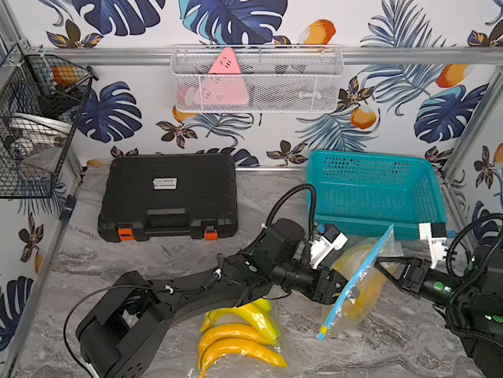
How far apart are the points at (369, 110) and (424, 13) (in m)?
0.279
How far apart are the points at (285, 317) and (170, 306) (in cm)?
48.6
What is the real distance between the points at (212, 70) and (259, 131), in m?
0.300
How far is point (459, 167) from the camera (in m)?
1.214
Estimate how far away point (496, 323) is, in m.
0.594
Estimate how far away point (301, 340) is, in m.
0.901
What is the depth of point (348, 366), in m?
0.863
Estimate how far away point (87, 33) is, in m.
0.927
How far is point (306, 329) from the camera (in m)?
0.917
